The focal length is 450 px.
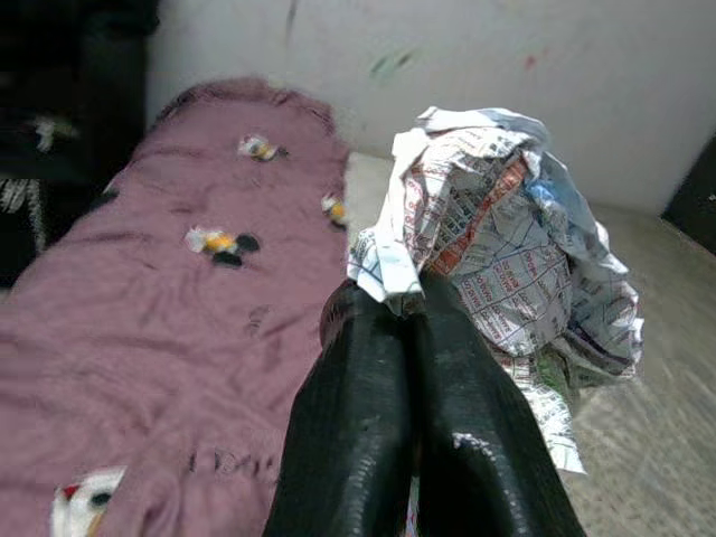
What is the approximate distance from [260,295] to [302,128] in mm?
686

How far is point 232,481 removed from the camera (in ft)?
1.282

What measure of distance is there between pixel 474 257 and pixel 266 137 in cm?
109.9

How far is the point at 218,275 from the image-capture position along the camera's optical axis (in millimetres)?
689

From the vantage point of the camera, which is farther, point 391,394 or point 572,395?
point 572,395

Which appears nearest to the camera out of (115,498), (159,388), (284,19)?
(115,498)

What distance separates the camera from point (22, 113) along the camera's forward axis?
957 millimetres

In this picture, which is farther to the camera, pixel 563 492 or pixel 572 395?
pixel 572 395

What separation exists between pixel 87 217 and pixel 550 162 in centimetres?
80.9

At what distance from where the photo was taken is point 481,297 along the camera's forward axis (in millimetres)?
134

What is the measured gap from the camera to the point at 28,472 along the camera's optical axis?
387 millimetres

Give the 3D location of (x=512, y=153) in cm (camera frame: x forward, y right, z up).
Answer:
(11.8, 4.0, 2.9)

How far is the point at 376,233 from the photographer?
8.4 cm

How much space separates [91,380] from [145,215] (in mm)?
378

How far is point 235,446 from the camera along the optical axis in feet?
1.396

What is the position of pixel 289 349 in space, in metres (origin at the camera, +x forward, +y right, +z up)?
(0.590, -0.089, -0.108)

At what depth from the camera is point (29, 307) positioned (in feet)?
1.817

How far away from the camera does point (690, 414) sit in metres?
0.722

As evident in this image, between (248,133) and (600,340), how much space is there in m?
1.100

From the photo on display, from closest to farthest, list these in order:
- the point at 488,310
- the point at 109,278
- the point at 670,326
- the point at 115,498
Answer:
1. the point at 488,310
2. the point at 115,498
3. the point at 109,278
4. the point at 670,326

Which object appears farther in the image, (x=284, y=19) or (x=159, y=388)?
(x=284, y=19)

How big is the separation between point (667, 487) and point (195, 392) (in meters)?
0.595

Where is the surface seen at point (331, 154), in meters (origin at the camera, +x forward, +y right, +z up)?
(1.187, -0.068, 0.290)
